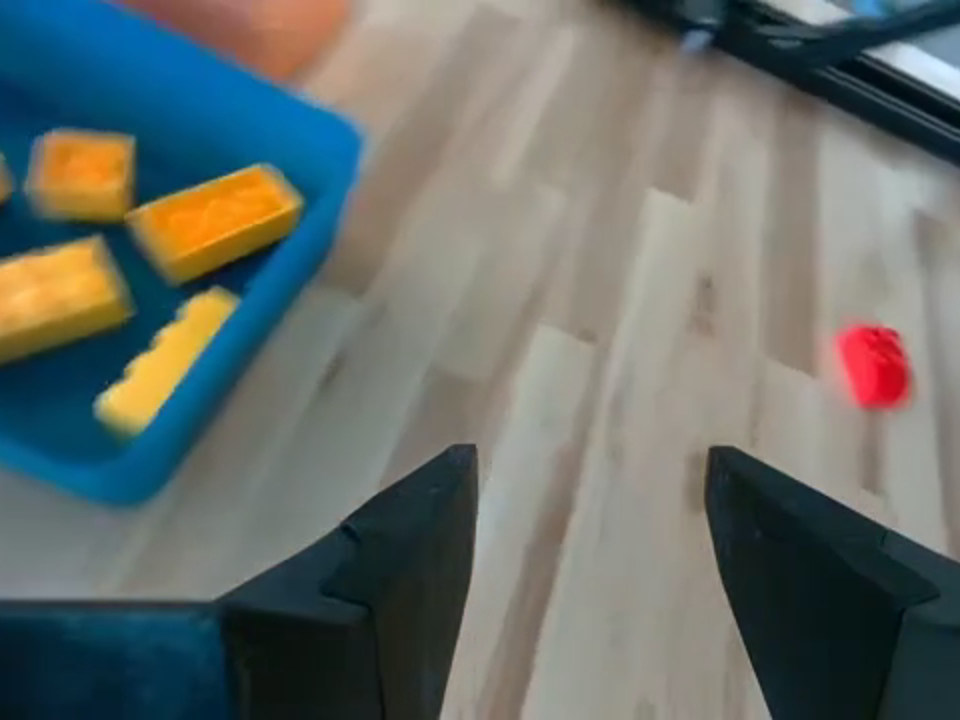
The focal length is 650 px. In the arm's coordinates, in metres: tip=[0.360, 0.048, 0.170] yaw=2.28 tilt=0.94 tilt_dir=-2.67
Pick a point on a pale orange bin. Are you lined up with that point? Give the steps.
Pale orange bin: at (271, 33)
Where the gripper would land if lowered vertically: (434, 646)
Error right in the image ≈ -0.121 m
Error up in the image ≈ 0.289 m
Image right, in the arm's axes = (cos(yaw), sin(yaw)) = (cos(2.28), sin(2.28)) = (-0.651, 0.759)
Image up, in the arm's axes = (-sin(yaw), cos(yaw)) = (-0.759, -0.651)
Move = error right × image right + error up × image up = -0.121 × (-0.651, 0.759) + 0.289 × (-0.759, -0.651) = (-0.141, -0.280) m
Goal = tip + move = (0.360, 0.048) + (-0.141, -0.280) = (0.219, -0.232) m
Length of the move = √((-0.141)² + (-0.280)²) = 0.313 m
Lined up (within 0.02 m)? 0.313 ≥ 0.02, so no
